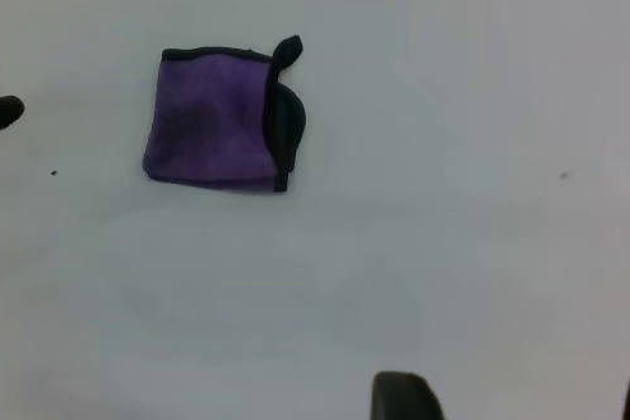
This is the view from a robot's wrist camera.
Q1. Which way must the stain at pixel (1,114) move to reach the rag at pixel (219,119), left or right?
A1. right

Q2. width of the rag at pixel (219,119) less than 5.4 cm?
A2. nope

